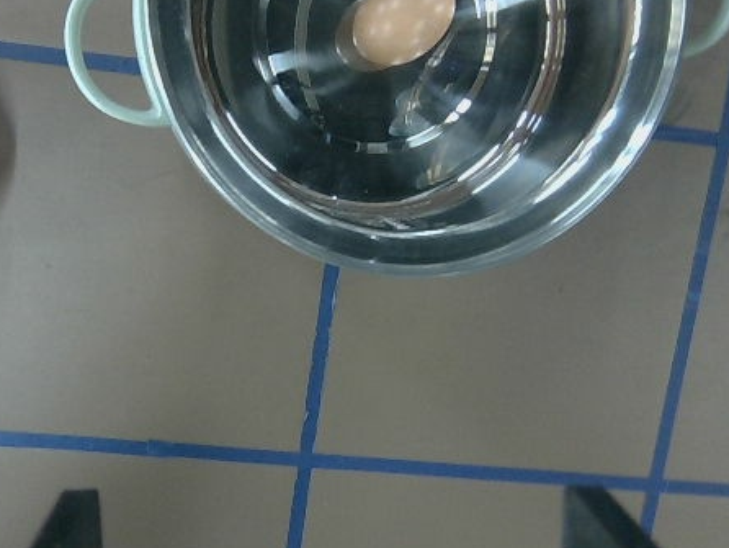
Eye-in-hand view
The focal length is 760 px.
shift to point the gripper at the egg (cm) = right: 5.4, then up: 14.1
the egg ahead of fingertips along the gripper's pointing direction (cm) = 22.8
